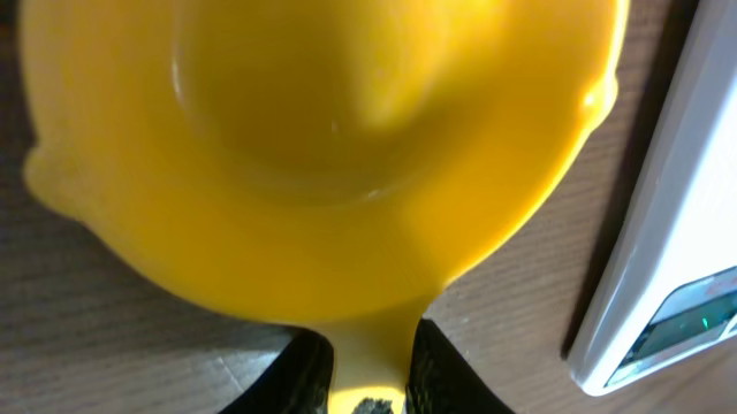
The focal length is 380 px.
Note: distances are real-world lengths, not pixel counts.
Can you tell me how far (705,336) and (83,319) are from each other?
206mm

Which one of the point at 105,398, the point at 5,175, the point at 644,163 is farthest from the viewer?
the point at 644,163

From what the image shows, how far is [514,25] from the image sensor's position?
63 millimetres

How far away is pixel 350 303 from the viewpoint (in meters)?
0.064

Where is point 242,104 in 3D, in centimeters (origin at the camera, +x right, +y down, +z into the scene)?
(-2.2, -1.7, 6.2)

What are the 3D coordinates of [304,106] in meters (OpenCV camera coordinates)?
(-0.012, -0.018, 0.066)

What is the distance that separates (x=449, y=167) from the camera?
7.0 centimetres

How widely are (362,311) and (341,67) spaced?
42mm

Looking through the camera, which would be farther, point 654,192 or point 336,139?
point 654,192

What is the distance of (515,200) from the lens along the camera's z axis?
2.59 inches

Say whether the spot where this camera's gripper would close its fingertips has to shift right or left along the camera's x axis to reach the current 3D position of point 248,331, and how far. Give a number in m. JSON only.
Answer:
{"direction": "left", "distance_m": 0.028}

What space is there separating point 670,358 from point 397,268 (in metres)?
0.148

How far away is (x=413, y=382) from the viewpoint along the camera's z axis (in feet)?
0.259

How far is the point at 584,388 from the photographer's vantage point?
0.447ft

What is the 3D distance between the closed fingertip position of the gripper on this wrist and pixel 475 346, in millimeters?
46

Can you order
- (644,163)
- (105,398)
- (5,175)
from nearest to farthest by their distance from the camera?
1. (5,175)
2. (105,398)
3. (644,163)

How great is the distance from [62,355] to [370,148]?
74mm

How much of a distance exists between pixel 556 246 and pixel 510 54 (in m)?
0.072

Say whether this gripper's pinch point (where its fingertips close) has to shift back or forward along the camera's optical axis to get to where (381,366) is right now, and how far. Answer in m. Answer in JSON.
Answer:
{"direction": "back", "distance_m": 0.022}

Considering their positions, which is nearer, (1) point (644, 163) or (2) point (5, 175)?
(2) point (5, 175)

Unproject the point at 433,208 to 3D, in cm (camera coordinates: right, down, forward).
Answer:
(1.1, 0.0, 7.0)

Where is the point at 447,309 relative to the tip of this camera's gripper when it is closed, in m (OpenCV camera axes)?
(0.023, -0.004, 0.014)

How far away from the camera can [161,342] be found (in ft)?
0.263

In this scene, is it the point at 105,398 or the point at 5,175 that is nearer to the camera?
the point at 5,175

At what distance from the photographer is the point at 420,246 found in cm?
6.8

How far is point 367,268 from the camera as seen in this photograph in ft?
0.217

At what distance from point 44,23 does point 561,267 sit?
13.4cm
